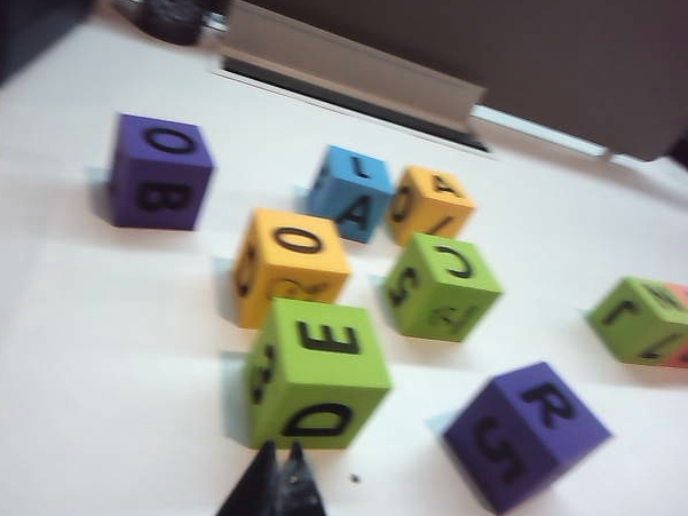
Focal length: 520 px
If a scanner swept across the photo starting from its left edge, which would it reach first, the green block located at x=317, y=379 or the green cube located at x=640, y=320?
[A] the green cube
[B] the green block
[B] the green block

To slide the yellow-orange cube located at x=292, y=253 toward the green cube located at x=640, y=320, which way should I push it, right or left, from the camera's view?
[A] right
[B] left
[A] right

If the two were slid sideways, each keeping its distance from the camera, until they overlapped in the picture, which of the green cube located at x=640, y=320 or the green block located at x=317, y=379 would be on top?
[A] the green cube
[B] the green block
[B] the green block

If the gripper traveled in a straight line from the camera to each object, which trip would be shorter, the blue block located at x=350, y=195 or the green block located at x=317, y=379?
[A] the blue block
[B] the green block
[B] the green block

